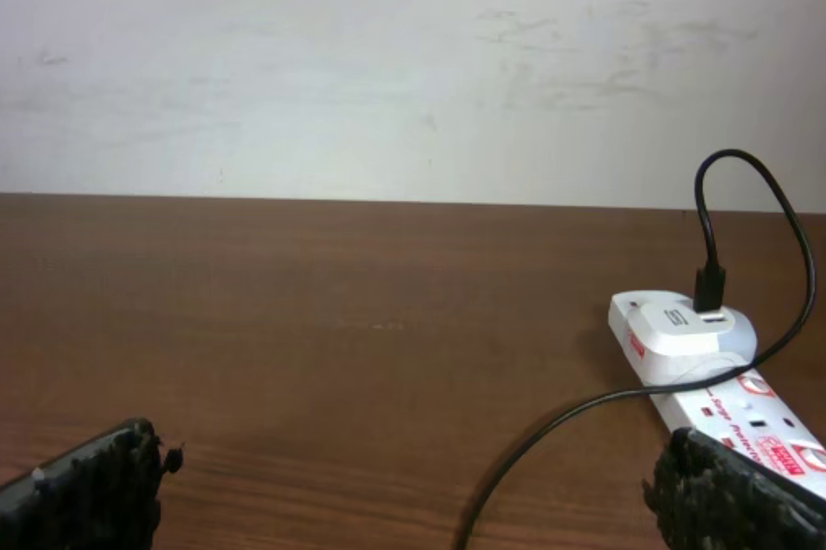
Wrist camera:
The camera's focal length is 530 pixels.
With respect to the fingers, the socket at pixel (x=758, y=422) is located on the right.
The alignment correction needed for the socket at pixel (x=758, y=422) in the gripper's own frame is 7.4 inches right and 5.2 inches down.
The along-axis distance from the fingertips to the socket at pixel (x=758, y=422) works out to 6.0 inches.
